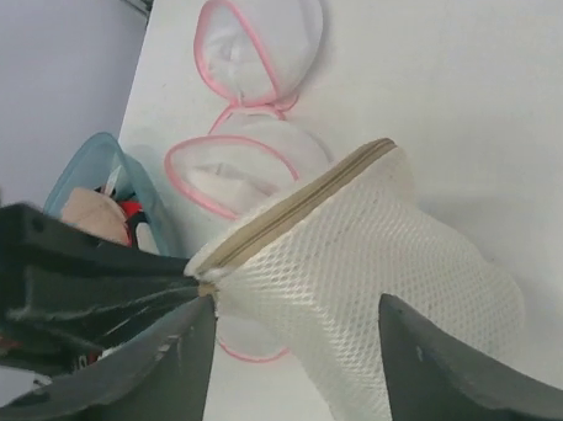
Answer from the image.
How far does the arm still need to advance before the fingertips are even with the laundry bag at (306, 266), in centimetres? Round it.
In the gripper's forward direction, the gap from the tips to the laundry bag at (306, 266) measures 7cm.

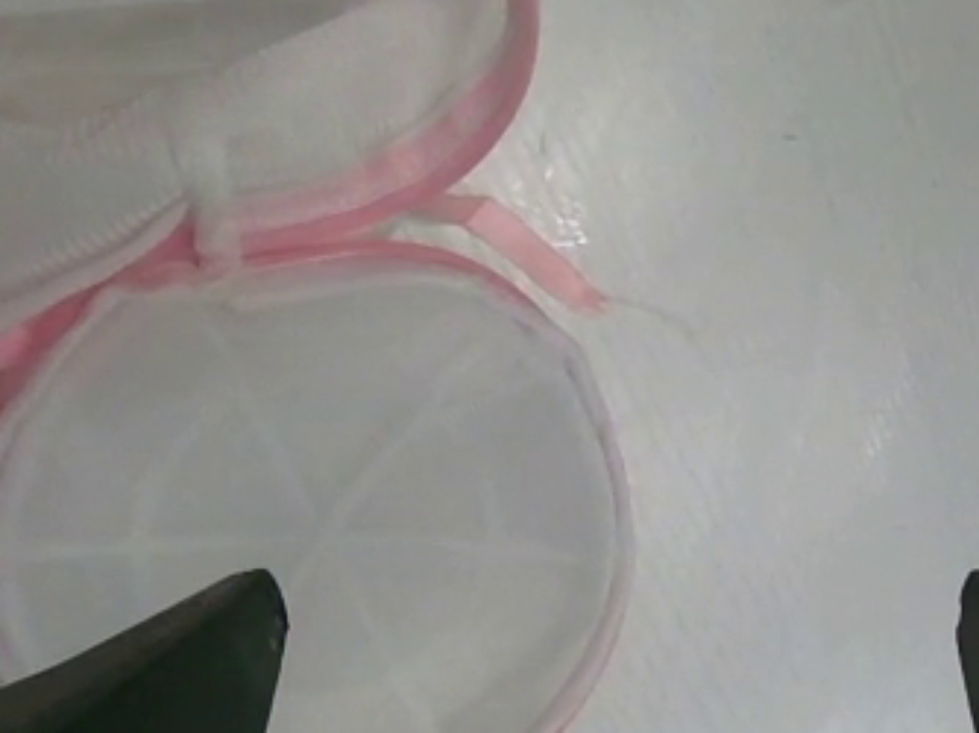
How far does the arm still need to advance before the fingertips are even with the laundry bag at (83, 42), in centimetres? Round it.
In the gripper's forward direction, the gap from the tips to the laundry bag at (83, 42) measures 11cm.

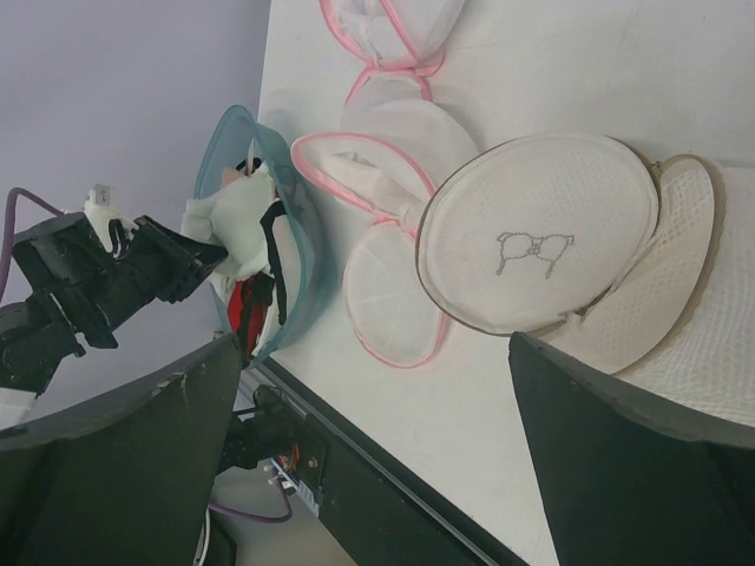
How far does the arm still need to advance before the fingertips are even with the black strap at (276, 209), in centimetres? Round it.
In the gripper's forward direction, the gap from the tips to the black strap at (276, 209) measures 34cm.

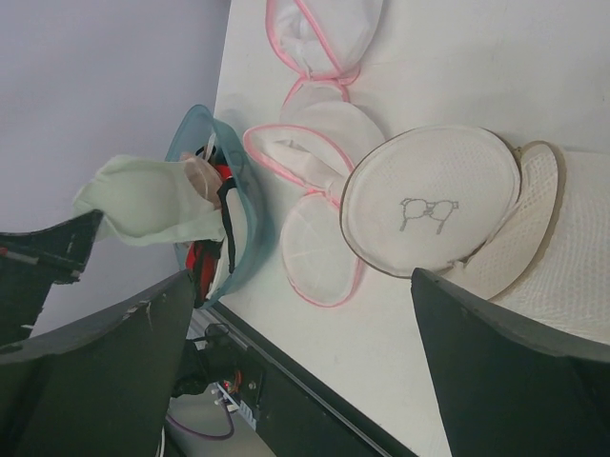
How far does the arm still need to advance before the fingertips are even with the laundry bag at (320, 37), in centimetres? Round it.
In the gripper's forward direction, the gap from the tips to the laundry bag at (320, 37) measures 36cm.

